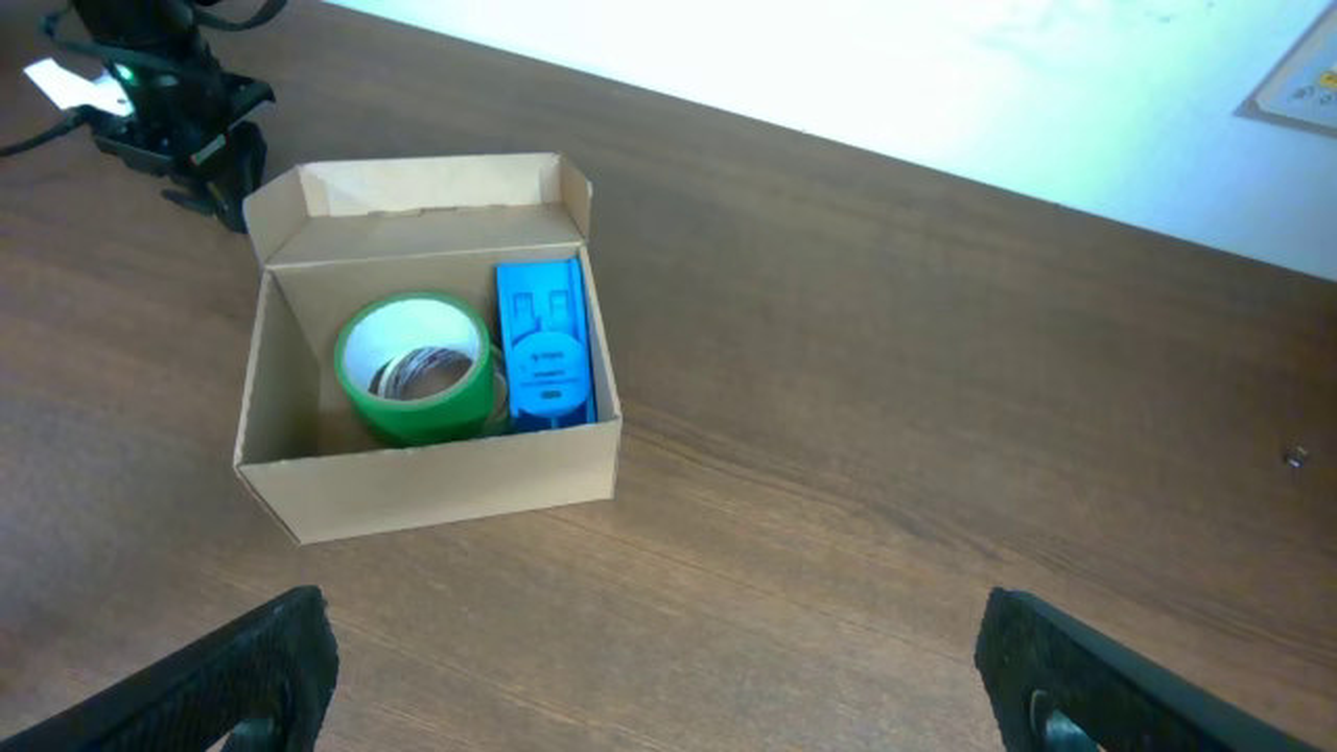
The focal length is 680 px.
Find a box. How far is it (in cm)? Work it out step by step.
Location: (372, 230)
Endpoints: (389, 161), (439, 523)
Apparent size = sqrt((439 - 389)**2 + (523 - 161)**2) = 365 px
Actual size ~ 24.0 cm
Depth = focal length * actual size / apparent size = 680 * 24.0 / 365 = 44.7 cm
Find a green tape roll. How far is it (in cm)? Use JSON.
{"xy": [410, 337], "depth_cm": 45.2}
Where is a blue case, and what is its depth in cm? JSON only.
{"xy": [540, 285], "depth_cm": 43.4}
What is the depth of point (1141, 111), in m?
0.605
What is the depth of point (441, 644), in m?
0.382
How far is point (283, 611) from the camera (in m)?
0.083
